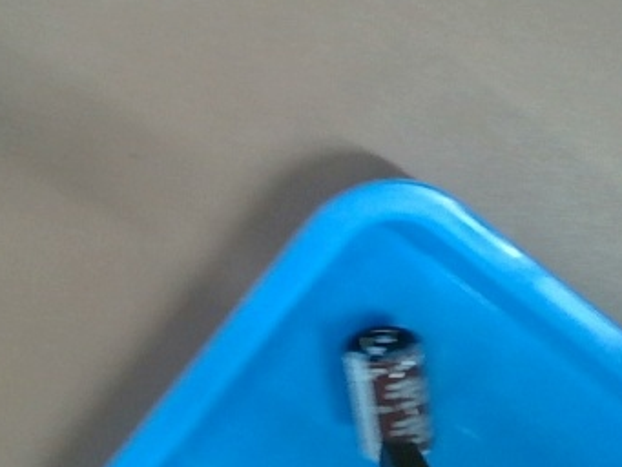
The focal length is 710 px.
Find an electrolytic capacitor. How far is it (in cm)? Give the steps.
Location: (382, 358)
Opposite edges: (350, 398), (425, 383)
Size in the image = √((425 - 350)² + (398 - 383)²) = 76 px
Physical size ≈ 2.9 cm
Depth = focal length × physical size / size in the image = 710 × 2.9 / 76 = 27.1 cm
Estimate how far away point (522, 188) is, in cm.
27.9
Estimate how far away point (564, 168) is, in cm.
27.7
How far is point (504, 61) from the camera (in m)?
0.266
